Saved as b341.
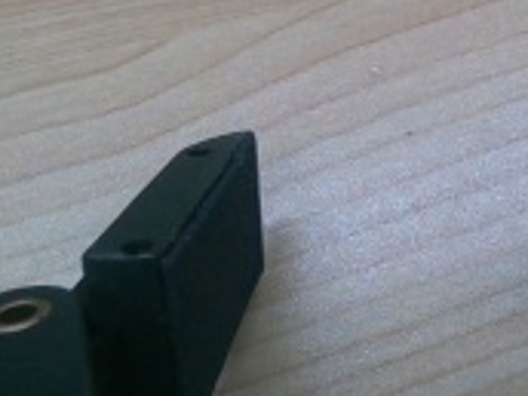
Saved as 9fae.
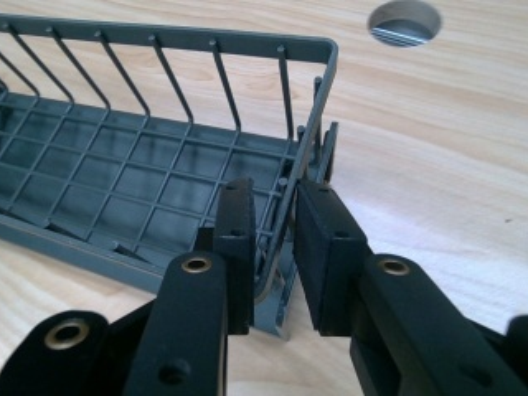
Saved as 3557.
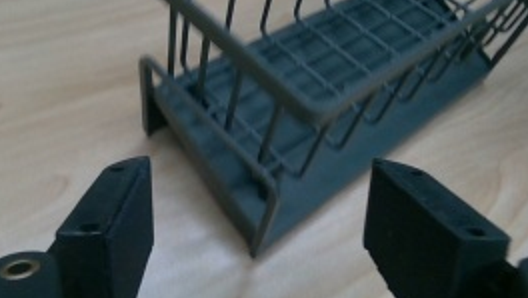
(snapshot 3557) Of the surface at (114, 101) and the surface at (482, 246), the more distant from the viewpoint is the surface at (114, 101).
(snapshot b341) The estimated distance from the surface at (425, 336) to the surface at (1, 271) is 0.07 m.
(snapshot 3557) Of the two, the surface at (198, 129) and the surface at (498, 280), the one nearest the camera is the surface at (498, 280).
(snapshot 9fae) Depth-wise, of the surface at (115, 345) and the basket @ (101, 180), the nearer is the surface at (115, 345).
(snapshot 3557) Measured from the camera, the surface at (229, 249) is 0.21 m away.
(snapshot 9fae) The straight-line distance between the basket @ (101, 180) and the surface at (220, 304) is 0.17 m.
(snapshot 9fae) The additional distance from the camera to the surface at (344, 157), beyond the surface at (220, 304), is 0.16 m.
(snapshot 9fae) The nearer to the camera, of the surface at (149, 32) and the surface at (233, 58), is the surface at (149, 32).
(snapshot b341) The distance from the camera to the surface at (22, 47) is 0.14 m.
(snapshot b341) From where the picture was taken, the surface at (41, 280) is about 0.12 m away.
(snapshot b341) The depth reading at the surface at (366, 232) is 0.11 m.
